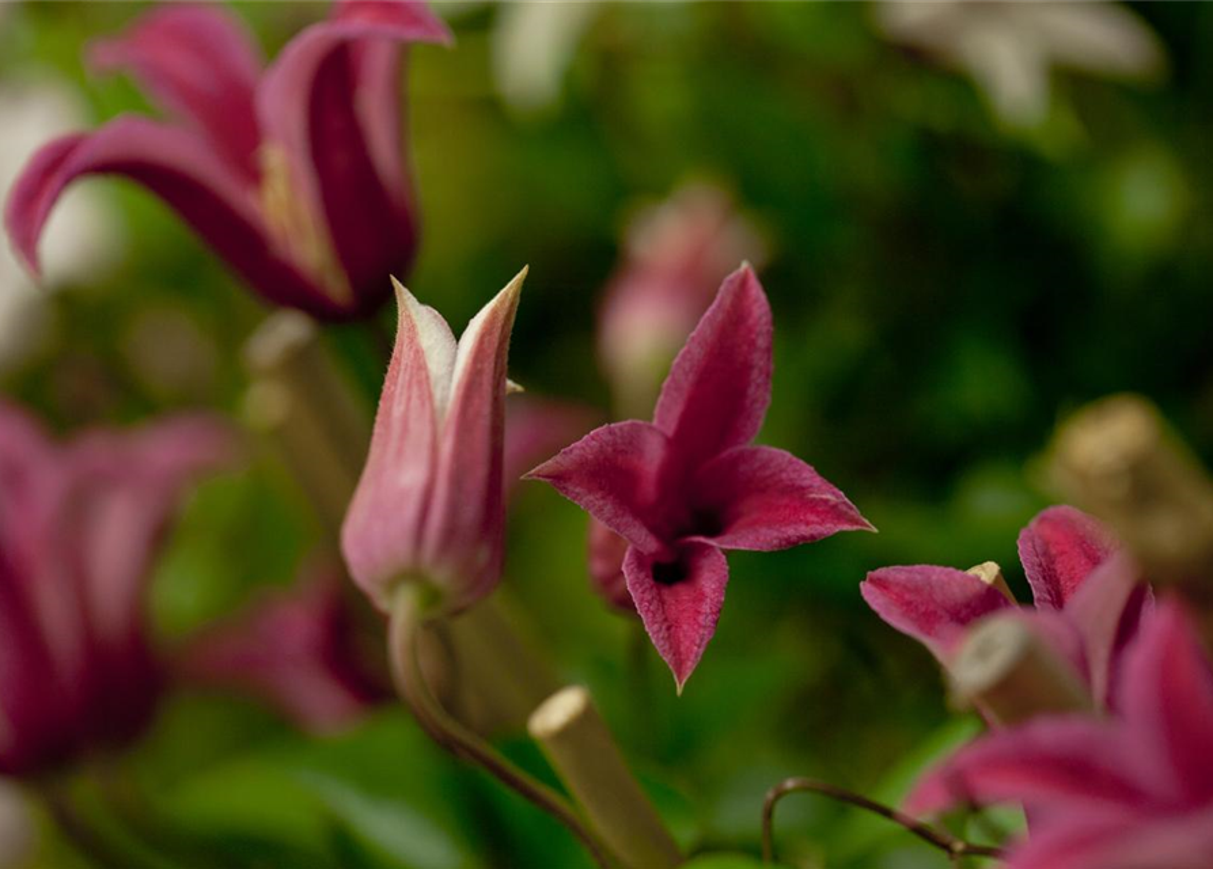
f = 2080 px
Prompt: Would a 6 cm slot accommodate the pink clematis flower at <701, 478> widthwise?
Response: Yes

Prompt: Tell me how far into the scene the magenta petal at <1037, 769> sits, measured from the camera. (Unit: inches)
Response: 8.4 in

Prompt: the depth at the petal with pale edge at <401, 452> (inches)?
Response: 10.4 in

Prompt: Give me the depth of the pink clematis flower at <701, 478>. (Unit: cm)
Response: 26.7 cm

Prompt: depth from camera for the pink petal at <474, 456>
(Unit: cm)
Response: 26.1 cm

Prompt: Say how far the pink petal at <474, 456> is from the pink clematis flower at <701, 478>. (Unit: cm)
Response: 3.0 cm

